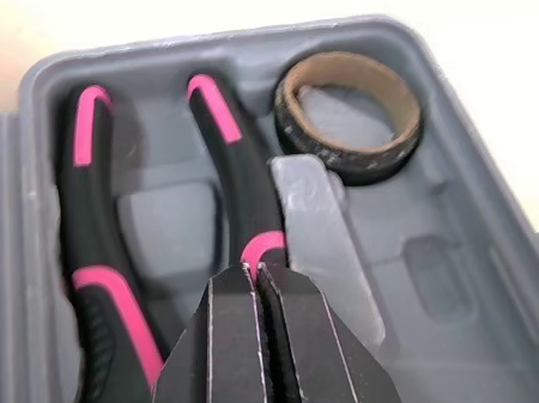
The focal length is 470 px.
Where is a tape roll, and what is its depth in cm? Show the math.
Location: (361, 165)
Endpoints: (285, 75), (411, 152)
Size in pixels = sqrt((411 - 285)^2 + (152 - 75)^2) = 148 px
Actual size: about 3.7 cm
Distance from the camera = focal length * actual size / size in pixels = 470 * 3.7 / 148 = 11.8 cm
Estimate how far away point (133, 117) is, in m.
0.122
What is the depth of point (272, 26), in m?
0.125
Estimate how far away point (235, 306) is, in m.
0.079
